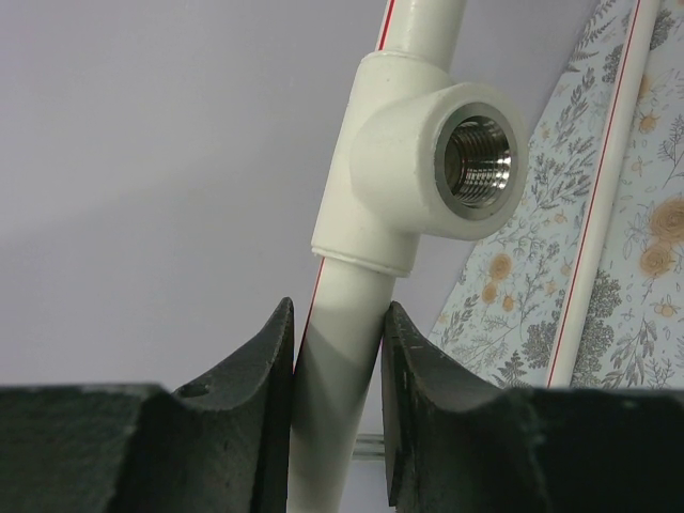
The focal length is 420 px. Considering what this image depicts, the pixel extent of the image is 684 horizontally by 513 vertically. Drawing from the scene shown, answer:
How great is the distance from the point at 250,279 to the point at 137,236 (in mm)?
146

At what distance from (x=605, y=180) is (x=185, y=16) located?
48.5 cm

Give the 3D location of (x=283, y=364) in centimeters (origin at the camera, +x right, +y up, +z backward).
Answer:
(-1.7, -2.9, -11.2)

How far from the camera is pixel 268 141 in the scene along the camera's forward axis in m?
0.495

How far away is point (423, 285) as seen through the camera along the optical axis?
25.82 inches

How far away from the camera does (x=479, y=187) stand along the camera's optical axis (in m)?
0.115

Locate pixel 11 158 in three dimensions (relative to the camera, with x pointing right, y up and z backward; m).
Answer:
(-0.346, 0.101, -0.425)

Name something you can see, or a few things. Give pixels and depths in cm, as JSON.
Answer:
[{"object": "white pipe", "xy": [347, 282], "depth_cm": 12.7}, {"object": "empty threaded tee", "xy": [428, 160], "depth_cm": 9.9}]

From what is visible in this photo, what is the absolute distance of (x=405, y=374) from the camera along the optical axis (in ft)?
0.301

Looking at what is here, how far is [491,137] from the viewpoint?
0.109 meters

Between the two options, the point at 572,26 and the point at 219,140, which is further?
the point at 572,26

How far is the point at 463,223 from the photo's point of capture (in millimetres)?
107

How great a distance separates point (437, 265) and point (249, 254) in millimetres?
286

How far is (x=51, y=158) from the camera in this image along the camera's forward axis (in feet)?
1.429

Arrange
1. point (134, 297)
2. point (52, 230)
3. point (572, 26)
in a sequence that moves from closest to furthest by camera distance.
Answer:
point (52, 230) < point (134, 297) < point (572, 26)

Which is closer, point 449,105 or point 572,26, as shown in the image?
point 449,105

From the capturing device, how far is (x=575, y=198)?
1.655ft

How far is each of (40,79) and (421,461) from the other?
0.503m
